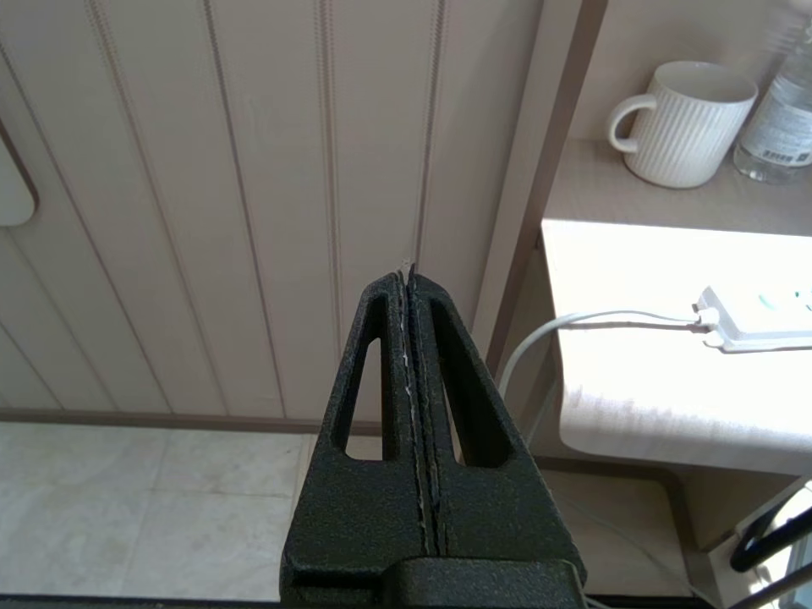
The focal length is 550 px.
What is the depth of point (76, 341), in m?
0.98
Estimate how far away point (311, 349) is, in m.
0.96
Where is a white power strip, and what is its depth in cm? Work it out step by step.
Position in the image: (773, 318)
Opposite edges: (795, 288), (798, 347)
Span in the image = √((798 - 795)² + (347 - 288)²) = 59 px
True span ≈ 4.6 cm
Depth = focal length · true span / span in the image = 550 · 4.6 / 59 = 42.9 cm
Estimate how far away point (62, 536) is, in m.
1.02
